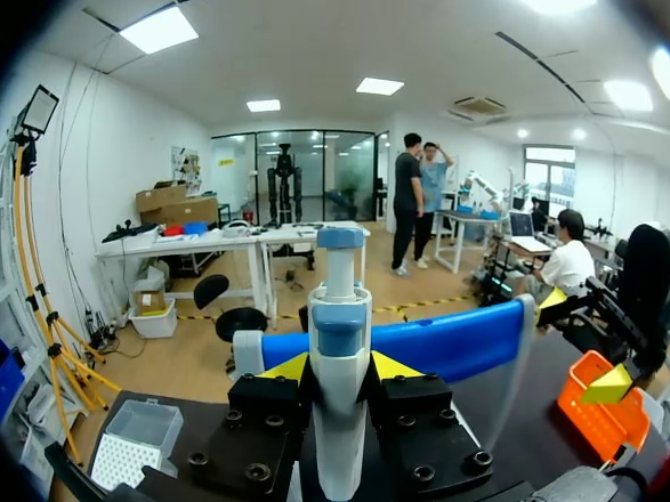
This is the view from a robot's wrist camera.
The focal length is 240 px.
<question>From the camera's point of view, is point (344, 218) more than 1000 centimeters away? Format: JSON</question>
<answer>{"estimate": false}</answer>
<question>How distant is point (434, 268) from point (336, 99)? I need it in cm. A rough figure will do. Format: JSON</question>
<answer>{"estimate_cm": 338}</answer>
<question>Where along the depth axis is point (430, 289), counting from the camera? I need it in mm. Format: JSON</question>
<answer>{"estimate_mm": 2485}</answer>
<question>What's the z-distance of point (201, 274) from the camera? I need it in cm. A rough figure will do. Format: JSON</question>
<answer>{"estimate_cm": 286}</answer>
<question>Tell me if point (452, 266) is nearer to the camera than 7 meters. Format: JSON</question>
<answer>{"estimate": true}</answer>
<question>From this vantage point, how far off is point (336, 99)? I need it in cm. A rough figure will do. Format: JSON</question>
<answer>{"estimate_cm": 384}</answer>
